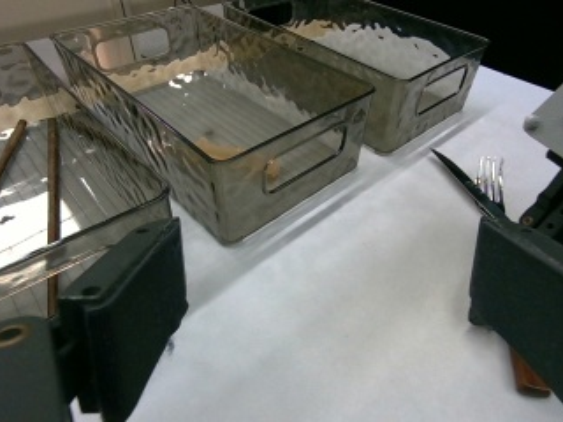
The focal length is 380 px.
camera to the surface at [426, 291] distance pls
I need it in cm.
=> The camera is 25.0 centimetres from the surface at [426, 291].
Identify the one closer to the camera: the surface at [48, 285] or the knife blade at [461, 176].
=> The surface at [48, 285].
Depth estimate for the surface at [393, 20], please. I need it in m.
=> Close to 0.447 metres.
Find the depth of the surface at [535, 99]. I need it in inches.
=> 17.7 inches from the camera.
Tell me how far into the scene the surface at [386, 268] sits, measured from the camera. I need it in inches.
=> Looks like 10.4 inches.
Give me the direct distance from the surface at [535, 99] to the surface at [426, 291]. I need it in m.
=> It comes to 0.350 metres.
